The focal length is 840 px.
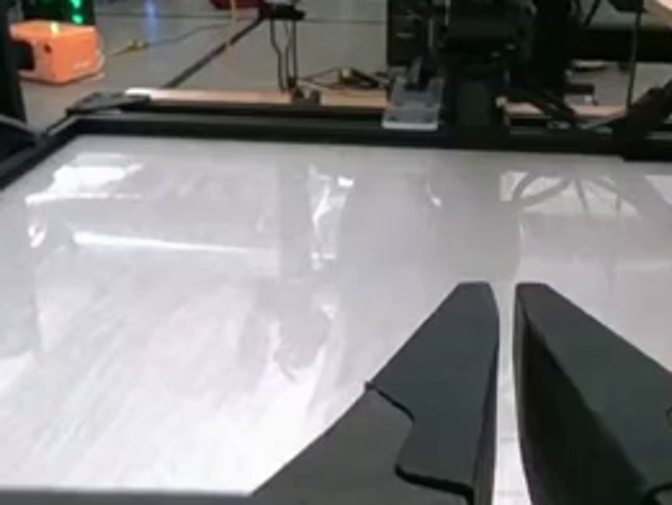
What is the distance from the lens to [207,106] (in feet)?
2.870

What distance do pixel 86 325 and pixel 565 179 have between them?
1.322ft

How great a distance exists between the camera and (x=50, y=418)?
1.350ft

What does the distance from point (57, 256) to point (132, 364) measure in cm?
15.5

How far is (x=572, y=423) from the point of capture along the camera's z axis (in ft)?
0.260

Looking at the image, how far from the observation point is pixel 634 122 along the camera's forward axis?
751 millimetres

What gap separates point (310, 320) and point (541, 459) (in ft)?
1.290

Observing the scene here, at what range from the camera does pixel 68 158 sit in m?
0.761

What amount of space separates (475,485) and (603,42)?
1.108 m

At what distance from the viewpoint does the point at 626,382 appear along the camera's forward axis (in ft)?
0.247

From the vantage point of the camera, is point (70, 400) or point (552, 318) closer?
point (552, 318)

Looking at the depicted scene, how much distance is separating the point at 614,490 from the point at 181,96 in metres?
0.879

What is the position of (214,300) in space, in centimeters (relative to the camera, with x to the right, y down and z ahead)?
(-7.0, 2.7, 51.0)

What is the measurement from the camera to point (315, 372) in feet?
1.433

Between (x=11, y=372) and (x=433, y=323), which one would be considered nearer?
(x=433, y=323)

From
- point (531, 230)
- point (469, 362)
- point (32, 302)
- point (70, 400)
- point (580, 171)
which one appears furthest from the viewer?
point (580, 171)

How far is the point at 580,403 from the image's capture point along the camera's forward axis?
75 mm

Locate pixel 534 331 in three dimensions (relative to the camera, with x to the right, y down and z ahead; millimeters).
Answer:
(22, 9, 92)

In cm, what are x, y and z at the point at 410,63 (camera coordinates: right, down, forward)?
(7.9, -19.9, 86.2)

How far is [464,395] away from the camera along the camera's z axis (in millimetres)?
74

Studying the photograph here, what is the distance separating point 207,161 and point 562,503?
0.685 meters

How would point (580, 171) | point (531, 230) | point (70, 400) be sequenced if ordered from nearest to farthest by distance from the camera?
point (70, 400) → point (531, 230) → point (580, 171)

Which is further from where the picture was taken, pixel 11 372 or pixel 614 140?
pixel 614 140
